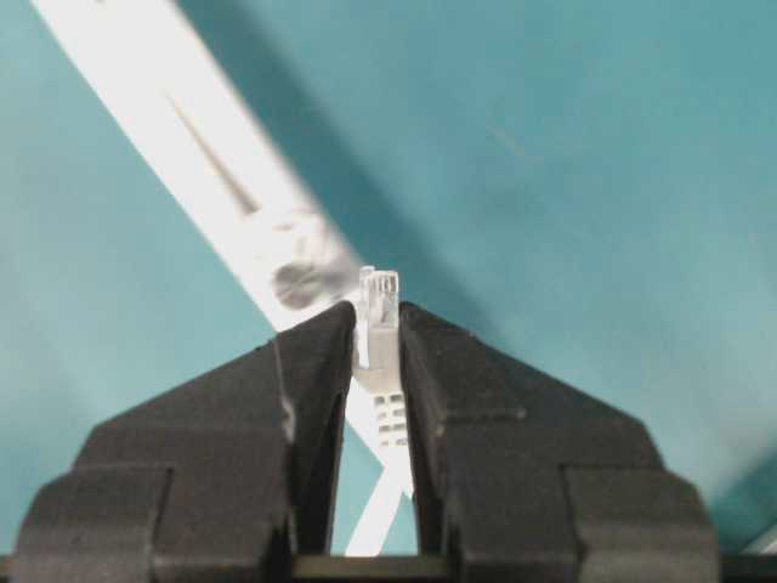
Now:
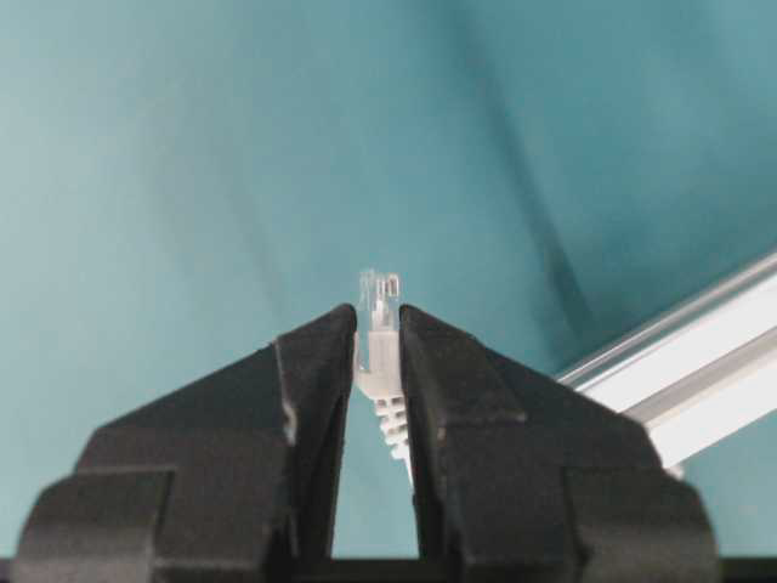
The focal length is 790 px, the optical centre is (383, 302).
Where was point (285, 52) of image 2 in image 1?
out of view
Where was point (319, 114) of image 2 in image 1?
out of view
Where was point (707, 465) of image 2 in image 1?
out of view
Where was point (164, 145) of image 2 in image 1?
out of view
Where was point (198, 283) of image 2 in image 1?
out of view
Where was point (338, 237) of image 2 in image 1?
out of view
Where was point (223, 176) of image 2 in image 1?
out of view
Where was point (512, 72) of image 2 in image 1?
out of view
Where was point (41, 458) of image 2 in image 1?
out of view
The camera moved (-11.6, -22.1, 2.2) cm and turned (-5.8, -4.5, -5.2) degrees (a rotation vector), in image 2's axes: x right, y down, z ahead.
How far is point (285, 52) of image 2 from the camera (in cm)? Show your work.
Same point in image 1: out of view, so can't triangulate
Depth ≈ 23.4 cm
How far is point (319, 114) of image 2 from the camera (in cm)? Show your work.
Same point in image 1: out of view, so can't triangulate
Depth ≈ 23.4 cm
